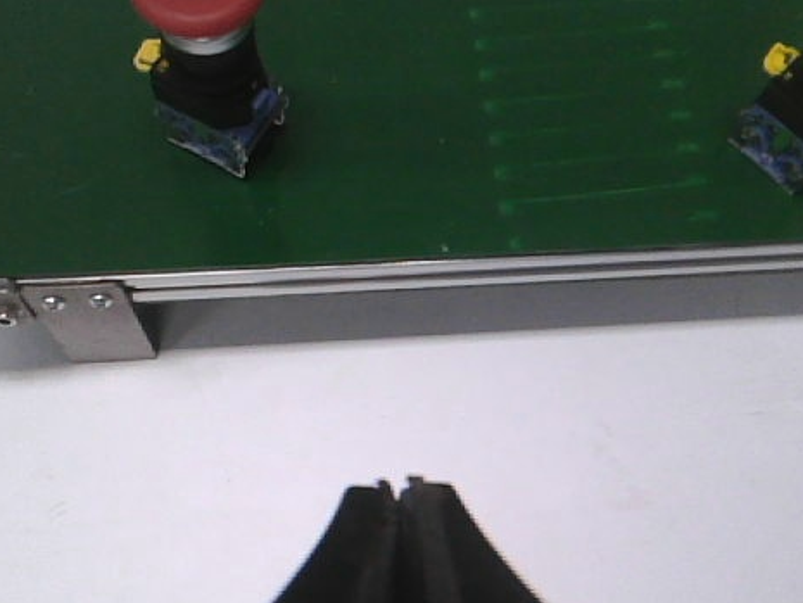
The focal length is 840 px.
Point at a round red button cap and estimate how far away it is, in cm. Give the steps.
Pixel: (190, 4)
Opposite edges: (133, 4), (259, 4)
Apparent span = 259 - 133 = 126 px
Real span ~ 3.6 cm
Depth = focal length * real span / apparent span = 840 * 3.6 / 126 = 24.0 cm
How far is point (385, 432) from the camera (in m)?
0.345
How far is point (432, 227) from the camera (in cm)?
30.3
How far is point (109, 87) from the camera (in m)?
0.315
